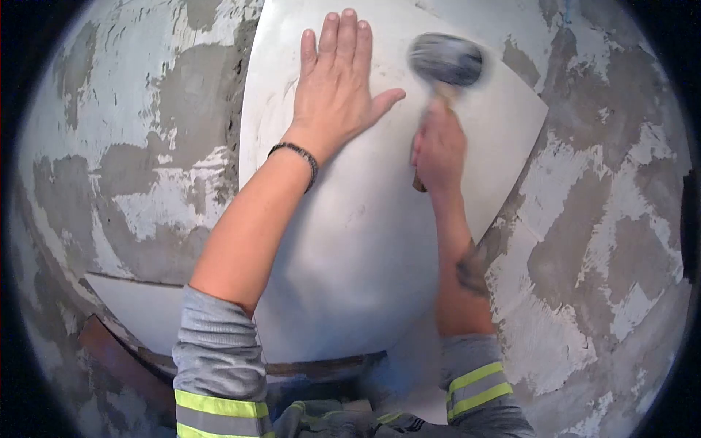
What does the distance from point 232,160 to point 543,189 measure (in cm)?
63.6

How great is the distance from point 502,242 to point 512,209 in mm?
92

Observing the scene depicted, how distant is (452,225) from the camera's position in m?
0.283

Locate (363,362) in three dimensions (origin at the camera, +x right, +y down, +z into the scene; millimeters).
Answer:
(39, 714, 1022)

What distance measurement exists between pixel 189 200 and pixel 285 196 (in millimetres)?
224

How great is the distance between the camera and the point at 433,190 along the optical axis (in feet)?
0.952

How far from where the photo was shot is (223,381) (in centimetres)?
13.2

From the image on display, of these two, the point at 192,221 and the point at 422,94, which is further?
the point at 192,221

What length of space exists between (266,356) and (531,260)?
3.205 ft

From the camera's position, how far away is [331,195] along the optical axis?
0.362 m

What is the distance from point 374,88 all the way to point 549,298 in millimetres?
543

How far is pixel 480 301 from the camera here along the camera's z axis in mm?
280

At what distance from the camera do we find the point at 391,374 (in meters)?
0.971

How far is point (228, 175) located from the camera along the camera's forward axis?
29.8 cm

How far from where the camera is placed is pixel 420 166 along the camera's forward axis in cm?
29.2

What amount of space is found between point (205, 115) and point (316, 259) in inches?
13.20

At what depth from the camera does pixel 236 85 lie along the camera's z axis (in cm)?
22.0

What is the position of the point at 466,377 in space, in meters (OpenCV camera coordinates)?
(0.146, 0.199, 0.220)

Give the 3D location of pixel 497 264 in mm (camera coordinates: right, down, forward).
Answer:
(384, 105, 515)
